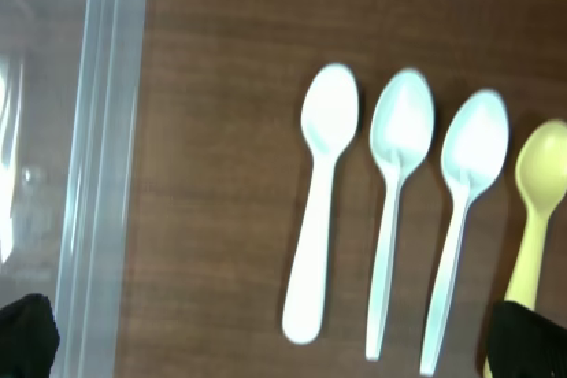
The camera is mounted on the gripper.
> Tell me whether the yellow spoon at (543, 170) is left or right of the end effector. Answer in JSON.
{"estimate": "right"}
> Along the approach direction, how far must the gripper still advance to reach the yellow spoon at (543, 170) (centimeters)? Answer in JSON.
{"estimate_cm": 16.4}
